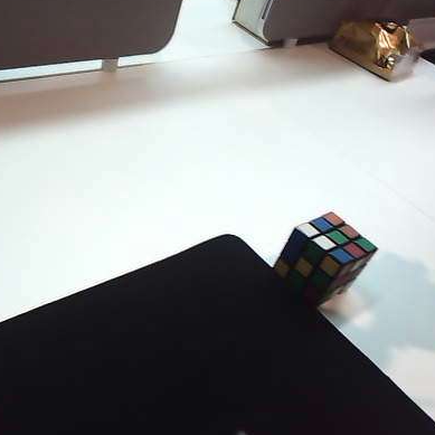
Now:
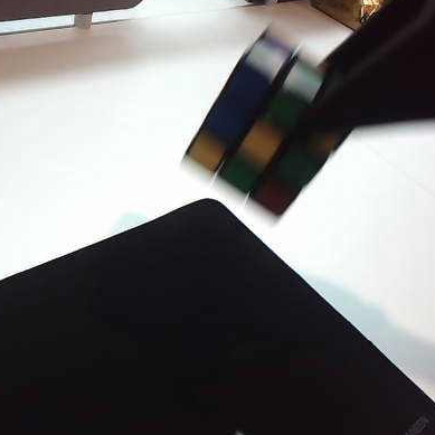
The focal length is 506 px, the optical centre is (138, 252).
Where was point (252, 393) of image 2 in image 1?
[269, 425]
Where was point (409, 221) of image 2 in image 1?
[427, 259]
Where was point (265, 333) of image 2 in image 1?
[283, 367]
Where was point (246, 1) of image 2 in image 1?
[265, 45]
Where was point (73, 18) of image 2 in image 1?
[100, 62]
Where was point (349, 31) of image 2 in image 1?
[366, 74]
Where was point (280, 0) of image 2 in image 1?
[298, 43]
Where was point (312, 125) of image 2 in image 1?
moved
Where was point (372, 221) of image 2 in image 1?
[390, 259]
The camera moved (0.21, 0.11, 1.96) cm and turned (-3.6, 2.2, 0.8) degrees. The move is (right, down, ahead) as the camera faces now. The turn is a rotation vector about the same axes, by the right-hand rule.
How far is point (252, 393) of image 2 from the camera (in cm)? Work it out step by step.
In image 1: (269, 425)
Lens distortion: small
With the camera's turn undone = (269, 425) rotated by (3.6, -2.2, -0.8) degrees = (248, 387)
Disparity in y = 387 - 393 = -6 px, too small to triangulate
Depth by eye ≈ 36.7 cm
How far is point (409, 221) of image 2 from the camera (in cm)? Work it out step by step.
In image 1: (427, 259)
Lens distortion: small
With the camera's turn undone = (427, 259) rotated by (3.6, -2.2, -0.8) degrees = (402, 224)
Disparity in x = 402 - 409 = -7 px, too small to triangulate
Depth by eye ≈ 55.9 cm
